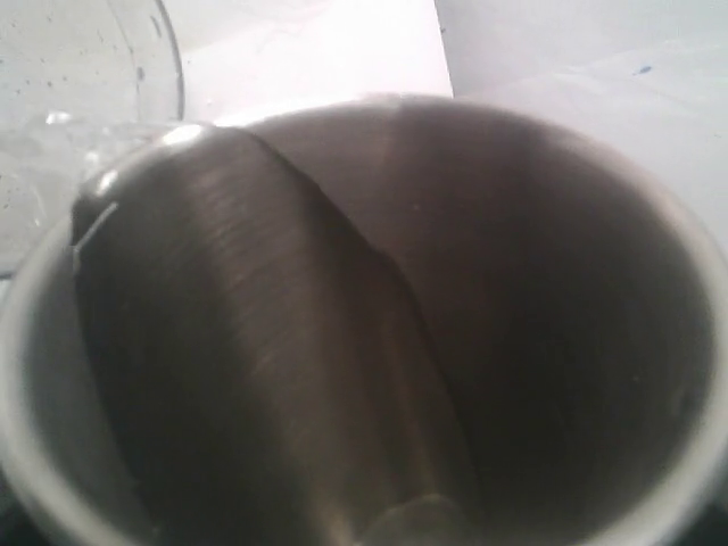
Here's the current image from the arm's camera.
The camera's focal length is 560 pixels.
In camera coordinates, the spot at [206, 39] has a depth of 318 millimetres.
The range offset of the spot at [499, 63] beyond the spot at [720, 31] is 113 millimetres.
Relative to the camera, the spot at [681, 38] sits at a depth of 478 millimetres.
